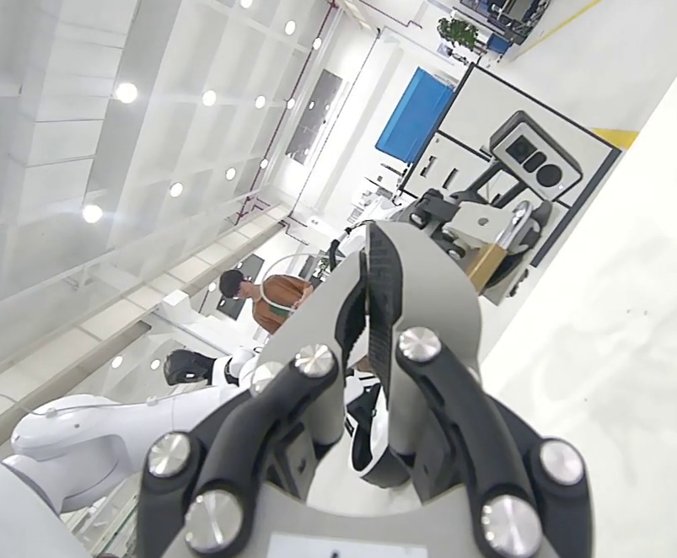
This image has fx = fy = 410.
How long would a straight line from point <48, 67> to point <339, 180> be in meters? distance from point <48, 67> to point <339, 180> is roughly 4.53 m
which is nearer, point <48, 67> or point <339, 180> When point <48, 67> and point <339, 180> are compared by distance to the camera, the closer is point <48, 67>.
How far is point <607, 189> from where the picture was taken in meters? In this image, the depth of point <607, 189> is roughly 0.52 m.
